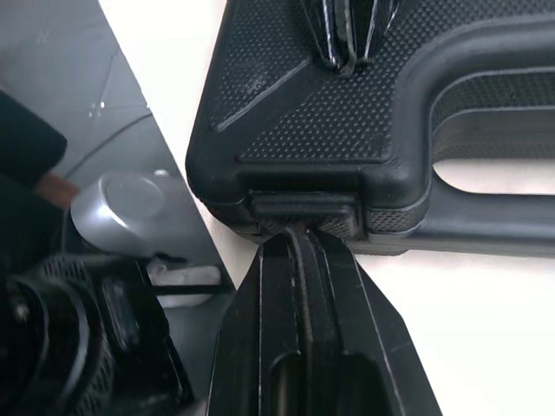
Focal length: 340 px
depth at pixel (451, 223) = 8.8 centimeters
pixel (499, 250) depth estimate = 8.9 centimeters
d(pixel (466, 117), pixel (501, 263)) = 4.6 centimeters
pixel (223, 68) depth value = 10.3 centimeters
